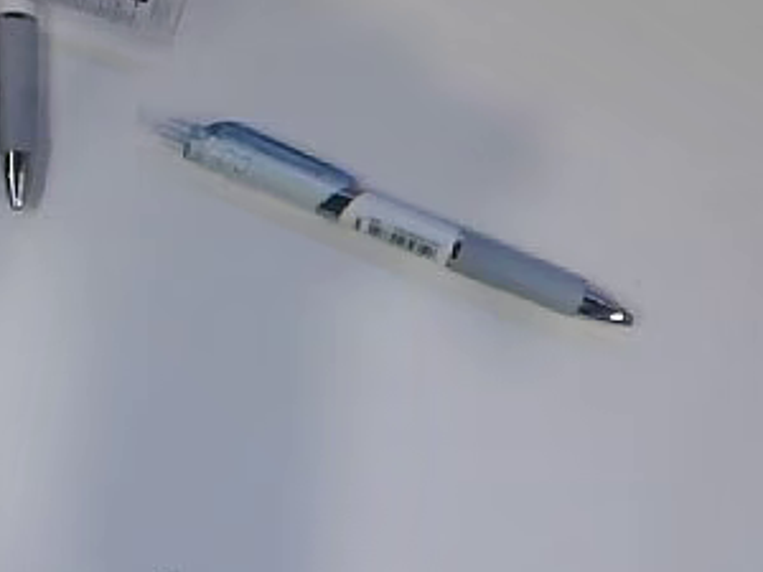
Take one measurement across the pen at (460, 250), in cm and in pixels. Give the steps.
Physical span ≈ 14.6 cm
Endpoints: (167, 120), (627, 324)
Span in pixels = sqrt((627 - 167)^2 + (324 - 120)^2) = 503 px
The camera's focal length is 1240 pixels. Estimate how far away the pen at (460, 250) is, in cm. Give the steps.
Distance = focal length * physical span / span in pixels = 1240 * 14.6 / 503 = 36.0 cm
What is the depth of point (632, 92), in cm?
36.6
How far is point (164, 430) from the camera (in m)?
0.365
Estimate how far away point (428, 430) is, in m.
0.363
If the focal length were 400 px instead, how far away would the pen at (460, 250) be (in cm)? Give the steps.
Distance = focal length * physical span / span in pixels = 400 * 14.6 / 503 = 11.6 cm
